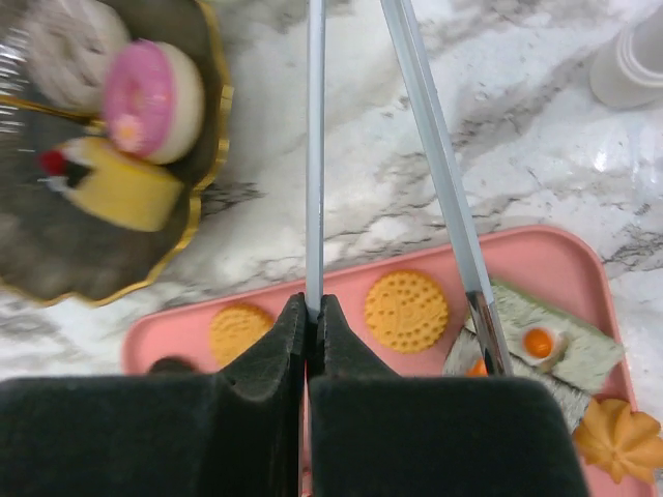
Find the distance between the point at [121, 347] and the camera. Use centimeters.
28.6 cm
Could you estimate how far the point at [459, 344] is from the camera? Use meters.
0.203 m
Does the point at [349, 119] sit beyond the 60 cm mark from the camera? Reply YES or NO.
NO
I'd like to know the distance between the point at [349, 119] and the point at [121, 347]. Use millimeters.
221 mm
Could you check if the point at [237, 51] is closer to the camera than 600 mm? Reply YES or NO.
YES
